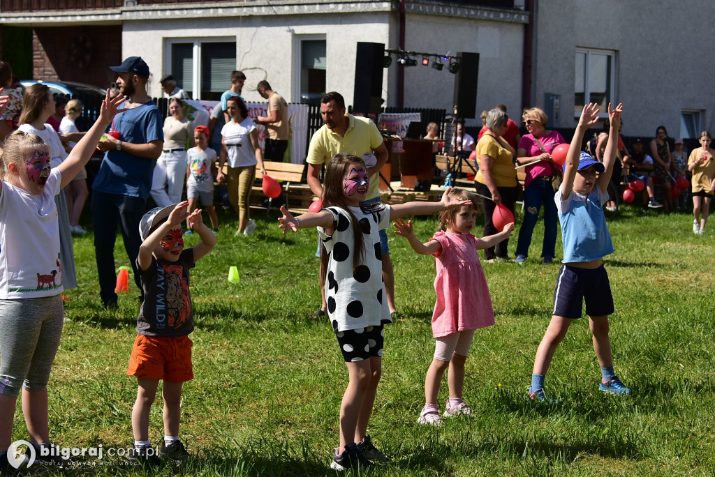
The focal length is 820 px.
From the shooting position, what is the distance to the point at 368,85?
46.1 feet

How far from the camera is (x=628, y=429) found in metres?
4.75

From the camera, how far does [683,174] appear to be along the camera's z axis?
1886cm

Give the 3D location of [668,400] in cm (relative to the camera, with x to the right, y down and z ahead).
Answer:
(199, 104, 527)

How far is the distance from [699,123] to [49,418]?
22.1 metres

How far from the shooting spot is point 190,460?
423cm

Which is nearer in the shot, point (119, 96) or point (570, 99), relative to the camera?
point (119, 96)

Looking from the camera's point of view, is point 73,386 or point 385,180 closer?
point 73,386

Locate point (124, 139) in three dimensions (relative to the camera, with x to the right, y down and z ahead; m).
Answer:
(-2.09, -0.89, 7.41)

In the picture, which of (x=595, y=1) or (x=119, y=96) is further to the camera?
(x=595, y=1)

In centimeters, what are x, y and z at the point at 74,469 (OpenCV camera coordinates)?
(-145, 119, 422)

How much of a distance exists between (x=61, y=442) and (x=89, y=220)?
9.67 m

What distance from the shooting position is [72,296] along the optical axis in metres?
9.00

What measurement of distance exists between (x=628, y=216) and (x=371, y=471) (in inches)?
516

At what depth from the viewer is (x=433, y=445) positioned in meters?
4.50

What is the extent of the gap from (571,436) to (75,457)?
2744 millimetres

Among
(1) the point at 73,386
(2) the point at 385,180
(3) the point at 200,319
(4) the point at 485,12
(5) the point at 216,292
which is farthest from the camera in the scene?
(4) the point at 485,12

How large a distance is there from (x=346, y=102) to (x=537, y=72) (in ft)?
15.7

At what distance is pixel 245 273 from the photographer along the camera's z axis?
33.4 ft

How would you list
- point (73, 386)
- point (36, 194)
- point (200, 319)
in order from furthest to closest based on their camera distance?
1. point (200, 319)
2. point (73, 386)
3. point (36, 194)

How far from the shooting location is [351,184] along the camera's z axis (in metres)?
4.30

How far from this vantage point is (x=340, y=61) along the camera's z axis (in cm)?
1841

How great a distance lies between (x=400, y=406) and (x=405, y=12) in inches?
545
